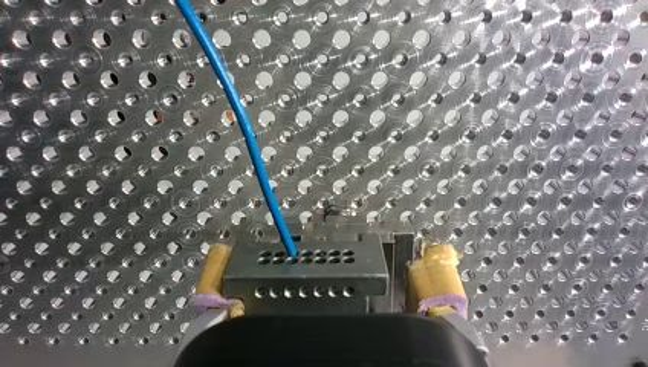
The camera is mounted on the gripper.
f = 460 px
Can you tell me which is farther away, the surface at x=326, y=277 or the surface at x=370, y=51? Answer in a sentence. Answer: The more distant is the surface at x=370, y=51.
Which is at less depth: the surface at x=300, y=35 or the surface at x=289, y=194? Answer in a sentence. Answer: The closer one is the surface at x=300, y=35.
In this photo, does the surface at x=142, y=54 lie less than 10 cm from the point the shot was taken from? Return a boolean. Answer: false
I need the actual distance from the surface at x=326, y=277 to the surface at x=300, y=35, not the on-screen one. Answer in a sentence. Answer: I get 15.2 cm.
the surface at x=32, y=205 further than 12 cm from cam
Return a boolean. Answer: true
Depth to the surface at x=436, y=161, please. Tell me briefly. Answer: Depth: 27.2 cm.
